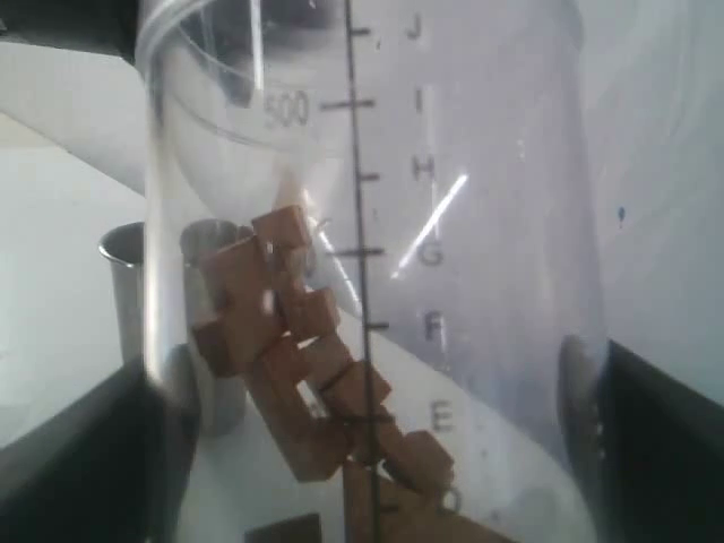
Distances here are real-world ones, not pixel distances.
Operator: Tell me how far it is between the spot at pixel (19, 223) and the spot at pixel (86, 295).
Robot: approx. 0.233 metres
Operator: Which is farther away in this picture, the spot at pixel (19, 223) or the spot at pixel (120, 82)?
Robot: the spot at pixel (120, 82)
Operator: Which one is closer up, the spot at pixel (92, 242) or the spot at pixel (53, 276)?
Robot: the spot at pixel (53, 276)
